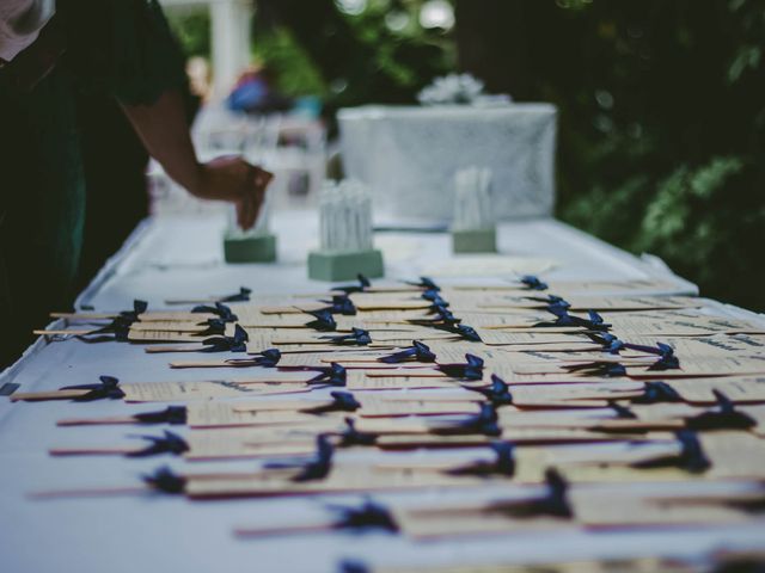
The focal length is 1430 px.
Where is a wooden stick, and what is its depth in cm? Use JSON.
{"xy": [283, 530], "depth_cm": 103.8}
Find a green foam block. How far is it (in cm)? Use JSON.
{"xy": [344, 264], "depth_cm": 172.8}
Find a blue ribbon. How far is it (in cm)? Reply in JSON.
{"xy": [684, 457], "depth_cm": 110.6}
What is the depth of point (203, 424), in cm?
118.0
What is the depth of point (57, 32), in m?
1.528
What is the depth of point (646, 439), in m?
1.141
